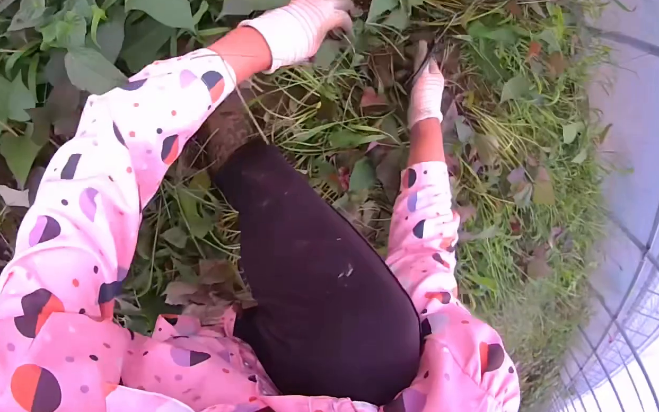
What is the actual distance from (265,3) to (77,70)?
0.22 meters

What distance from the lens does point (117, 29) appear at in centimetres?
23.9

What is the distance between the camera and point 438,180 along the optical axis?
45.9 centimetres

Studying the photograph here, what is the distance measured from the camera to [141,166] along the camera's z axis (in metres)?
0.26

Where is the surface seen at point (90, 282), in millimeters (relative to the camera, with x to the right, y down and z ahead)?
(-164, 61, 182)

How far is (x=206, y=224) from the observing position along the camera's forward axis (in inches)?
18.12

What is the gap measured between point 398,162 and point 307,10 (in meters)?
0.29

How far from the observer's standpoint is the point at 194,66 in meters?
0.27

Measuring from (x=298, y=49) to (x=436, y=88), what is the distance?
9.93 inches

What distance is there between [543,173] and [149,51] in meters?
0.74

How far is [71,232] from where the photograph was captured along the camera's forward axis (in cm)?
17.8

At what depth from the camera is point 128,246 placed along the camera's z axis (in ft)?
0.78

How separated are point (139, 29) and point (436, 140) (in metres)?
0.45

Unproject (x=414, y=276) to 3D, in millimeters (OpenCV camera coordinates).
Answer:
(93, 77, 340)

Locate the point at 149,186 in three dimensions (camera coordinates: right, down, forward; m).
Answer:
(-0.173, -0.015, 0.283)

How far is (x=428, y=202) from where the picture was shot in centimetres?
45.2

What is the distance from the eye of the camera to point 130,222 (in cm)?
23.4
